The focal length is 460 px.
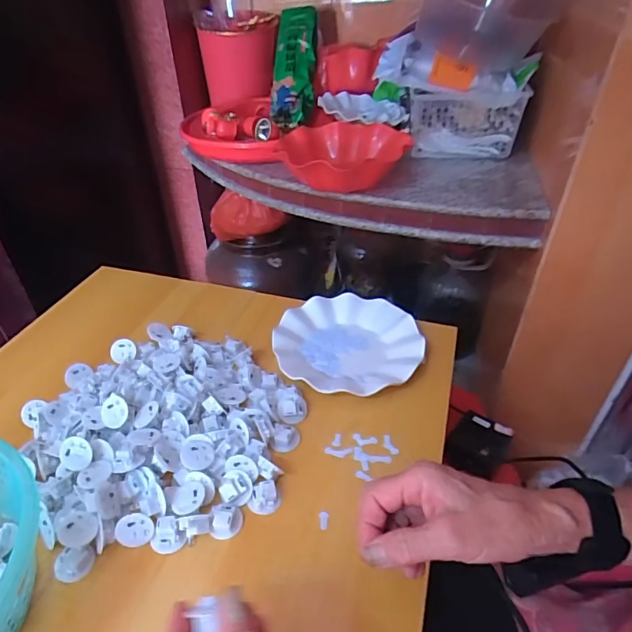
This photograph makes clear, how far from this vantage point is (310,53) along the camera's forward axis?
3.310 ft

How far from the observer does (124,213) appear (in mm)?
1250

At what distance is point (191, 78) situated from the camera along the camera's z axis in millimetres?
1145

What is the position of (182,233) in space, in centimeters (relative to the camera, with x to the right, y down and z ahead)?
(-40.3, -24.7, 133.7)

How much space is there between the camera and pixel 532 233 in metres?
0.740

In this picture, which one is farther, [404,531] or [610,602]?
[610,602]

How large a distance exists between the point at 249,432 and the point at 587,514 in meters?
0.294

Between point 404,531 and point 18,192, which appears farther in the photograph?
point 18,192

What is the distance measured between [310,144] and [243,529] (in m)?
0.699

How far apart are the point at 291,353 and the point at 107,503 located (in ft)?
0.872

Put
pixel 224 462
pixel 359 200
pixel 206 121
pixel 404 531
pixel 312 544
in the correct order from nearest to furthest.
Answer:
pixel 404 531 < pixel 312 544 < pixel 224 462 < pixel 359 200 < pixel 206 121

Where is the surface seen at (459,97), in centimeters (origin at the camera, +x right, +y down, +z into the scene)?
(24.3, -37.9, 83.1)

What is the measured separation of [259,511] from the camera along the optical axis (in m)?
0.422

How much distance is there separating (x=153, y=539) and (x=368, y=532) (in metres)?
0.196

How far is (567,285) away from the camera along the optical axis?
73.8 centimetres

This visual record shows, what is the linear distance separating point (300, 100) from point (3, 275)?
68.5 centimetres

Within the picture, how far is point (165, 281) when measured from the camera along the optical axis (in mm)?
753

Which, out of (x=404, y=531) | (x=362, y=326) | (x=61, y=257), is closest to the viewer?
(x=404, y=531)

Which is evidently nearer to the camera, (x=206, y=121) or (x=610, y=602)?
(x=610, y=602)

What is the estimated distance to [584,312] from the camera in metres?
0.765

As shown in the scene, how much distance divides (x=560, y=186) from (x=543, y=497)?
684mm

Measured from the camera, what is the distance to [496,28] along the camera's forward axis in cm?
85.1

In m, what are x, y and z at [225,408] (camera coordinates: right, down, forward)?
(-0.103, 0.103, 0.503)
